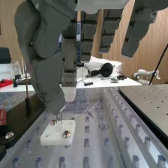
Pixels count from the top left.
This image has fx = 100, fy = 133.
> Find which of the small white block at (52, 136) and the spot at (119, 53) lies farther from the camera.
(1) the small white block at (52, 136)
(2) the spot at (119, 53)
(2)
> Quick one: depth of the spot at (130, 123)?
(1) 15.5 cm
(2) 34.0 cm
(1)
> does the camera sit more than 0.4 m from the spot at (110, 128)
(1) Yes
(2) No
(2)
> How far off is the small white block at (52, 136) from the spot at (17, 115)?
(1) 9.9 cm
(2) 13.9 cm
(1)
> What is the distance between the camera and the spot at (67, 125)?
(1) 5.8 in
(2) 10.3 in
(1)
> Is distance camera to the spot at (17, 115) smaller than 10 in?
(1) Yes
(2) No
(1)
